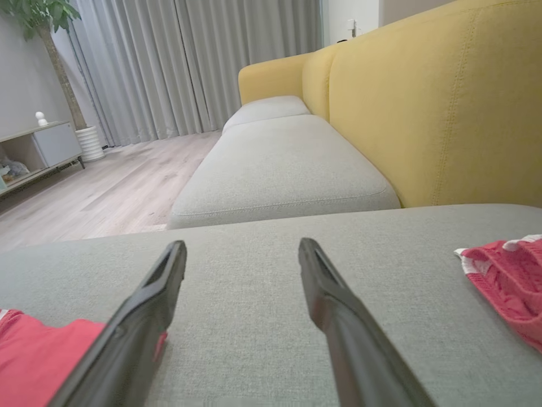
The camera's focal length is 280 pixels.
In camera coordinates, the point at (271, 120) has a depth of 1.47 m.
In this image, the depth of the point at (57, 91) is roughly 2.88 m.
The estimated distance from the point at (77, 48) to the point at (105, 81) is 0.47 m.
Measured point to point, the point at (271, 120) and the point at (214, 29) are 2.46 m apart.
